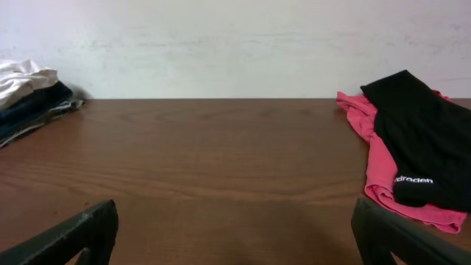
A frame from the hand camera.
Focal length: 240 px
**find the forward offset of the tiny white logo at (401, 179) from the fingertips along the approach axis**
~19.8 centimetres.

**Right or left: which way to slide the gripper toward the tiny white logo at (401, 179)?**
Right.

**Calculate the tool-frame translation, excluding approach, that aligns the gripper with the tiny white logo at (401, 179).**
Right 22.9 centimetres, down 12.3 centimetres.

